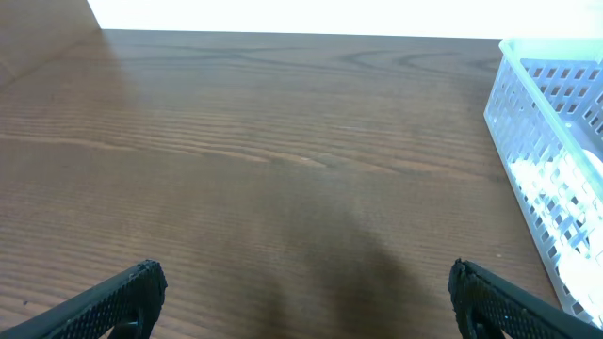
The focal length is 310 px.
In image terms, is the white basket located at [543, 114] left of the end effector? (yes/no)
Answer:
no
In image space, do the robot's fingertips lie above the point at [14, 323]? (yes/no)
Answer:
Yes.
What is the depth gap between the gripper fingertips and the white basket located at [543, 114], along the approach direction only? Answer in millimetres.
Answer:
157mm or so.
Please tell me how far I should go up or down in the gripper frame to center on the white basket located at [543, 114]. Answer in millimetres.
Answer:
Moving 8mm up aligns it.
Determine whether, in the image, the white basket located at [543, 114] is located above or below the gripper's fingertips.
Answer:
In the image, the white basket located at [543, 114] is above the gripper's fingertips.
